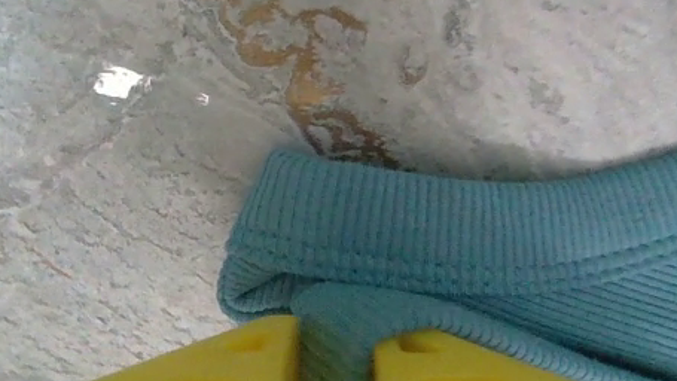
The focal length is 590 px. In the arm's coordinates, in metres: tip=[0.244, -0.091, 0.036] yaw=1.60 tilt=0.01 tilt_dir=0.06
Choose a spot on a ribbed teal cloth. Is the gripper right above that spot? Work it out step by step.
Ribbed teal cloth: at (637, 279)
Going straight down, the gripper lands at: (330, 347)
Gap right in the image ≈ 0.056 m
Gap up in the image ≈ 0.001 m
Image right, in the arm's axes = (cos(yaw), sin(yaw)) = (cos(1.60), sin(1.60)) = (-0.029, 1.000)
Image up, in the arm's axes = (-sin(yaw), cos(yaw)) = (-1.000, -0.029)
Move = gap right × image right + gap up × image up = 0.056 × (-0.029, 1.000) + 0.001 × (-1.000, -0.029) = (-0.003, 0.056) m
Goal = tip + move = (0.244, -0.091) + (-0.003, 0.056) = (0.241, -0.035) m
Length of the move = √((-0.003)² + 0.056²) = 0.056 m
Lined up (within 0.02 m)? 0.056 ≥ 0.02, so no
